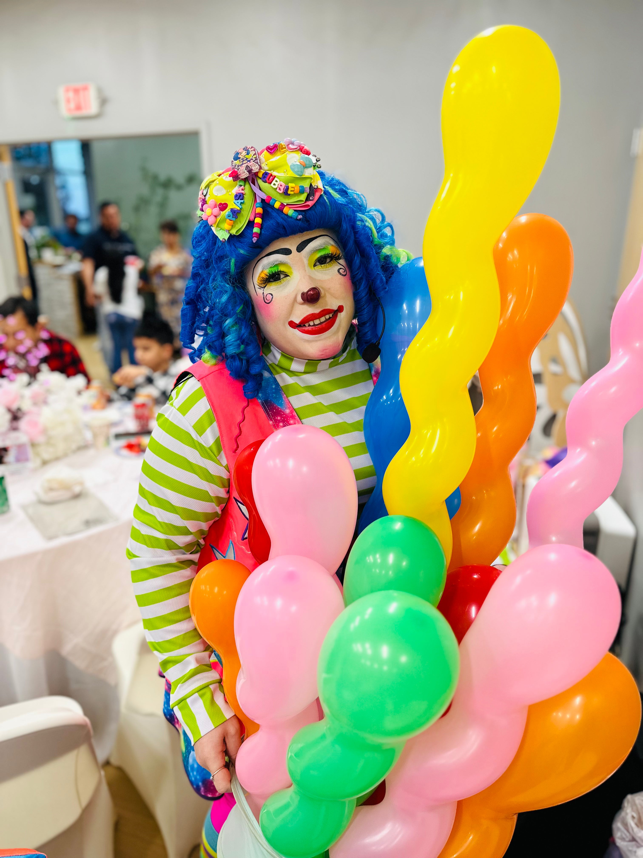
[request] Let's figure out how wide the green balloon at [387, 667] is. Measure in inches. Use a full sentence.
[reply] The green balloon at [387, 667] has a width of 5.5in.
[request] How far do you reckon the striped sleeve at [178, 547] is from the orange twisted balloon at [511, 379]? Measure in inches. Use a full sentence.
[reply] Going straight from the striped sleeve at [178, 547] to the orange twisted balloon at [511, 379] covers 20.4in.
